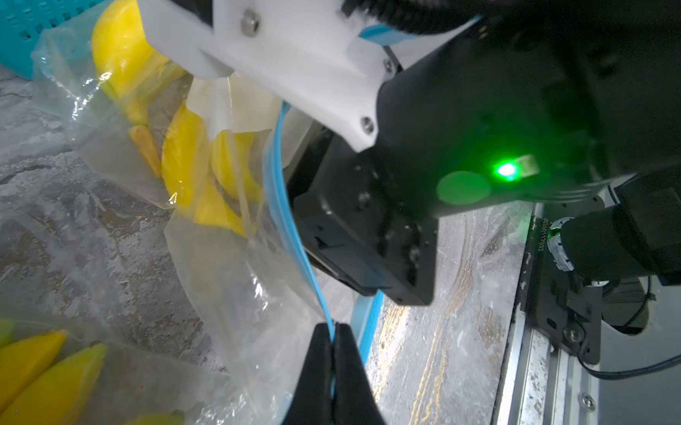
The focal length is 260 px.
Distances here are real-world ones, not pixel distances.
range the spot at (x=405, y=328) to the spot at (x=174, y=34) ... 23.8 centimetres.
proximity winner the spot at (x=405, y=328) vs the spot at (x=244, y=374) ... The spot at (x=244, y=374).
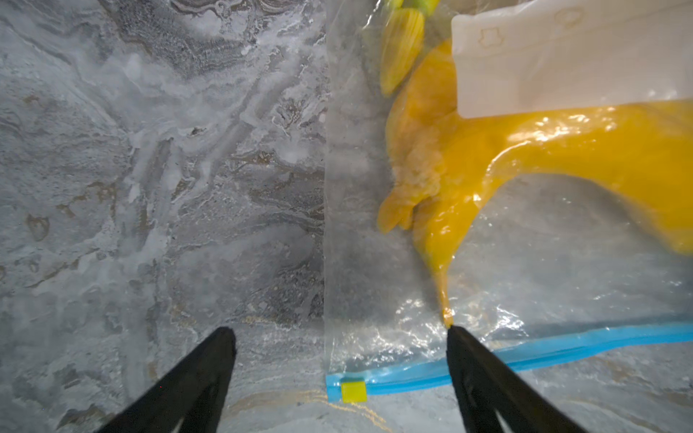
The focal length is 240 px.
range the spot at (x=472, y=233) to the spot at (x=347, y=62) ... 12.5 centimetres.
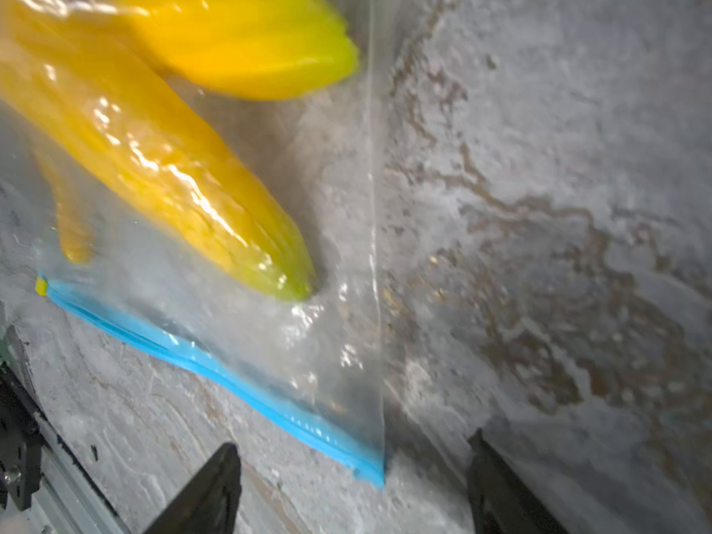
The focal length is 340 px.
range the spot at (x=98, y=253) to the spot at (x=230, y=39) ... 15.8 centimetres.
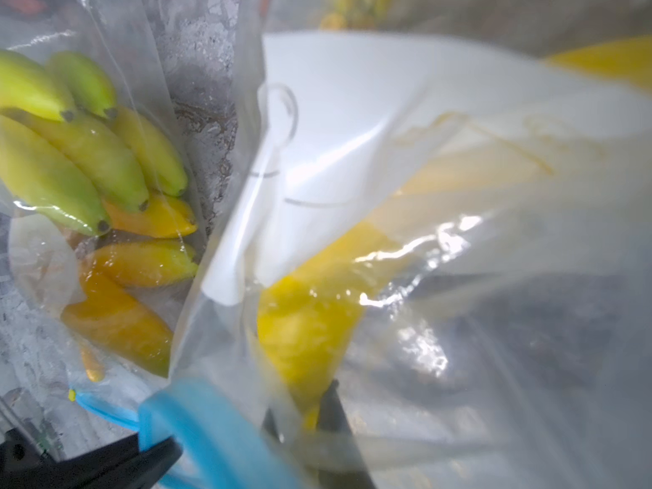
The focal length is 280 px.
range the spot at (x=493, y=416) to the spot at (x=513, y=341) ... 3.0 centimetres.
